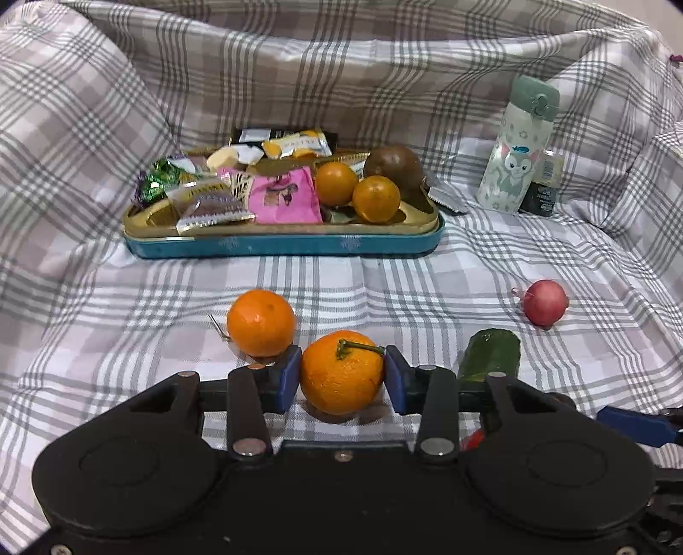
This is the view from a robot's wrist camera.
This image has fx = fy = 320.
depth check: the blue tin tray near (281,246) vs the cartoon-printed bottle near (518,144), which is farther The cartoon-printed bottle
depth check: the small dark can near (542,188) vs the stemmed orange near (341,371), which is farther The small dark can
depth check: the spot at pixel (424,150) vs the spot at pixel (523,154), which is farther The spot at pixel (424,150)
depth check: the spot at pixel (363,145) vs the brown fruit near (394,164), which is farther The spot at pixel (363,145)
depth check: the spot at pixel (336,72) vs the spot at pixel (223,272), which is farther The spot at pixel (336,72)
